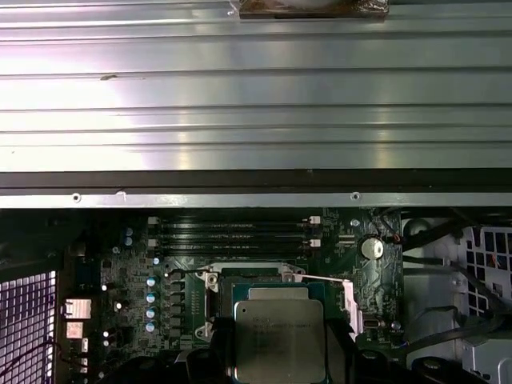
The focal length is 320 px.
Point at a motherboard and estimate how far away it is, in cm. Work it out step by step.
Location: (174, 268)
Endpoints: (98, 293), (402, 277)
Size in the image = sqrt((402 - 98)^2 + (293 - 277)^2) = 304 px
Physical size: about 28.3 cm
Distance = focal length * physical size / size in the image = 320 * 28.3 / 304 = 29.8 cm
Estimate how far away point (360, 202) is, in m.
0.153
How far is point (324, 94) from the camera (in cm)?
33.5
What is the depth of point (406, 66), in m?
0.333
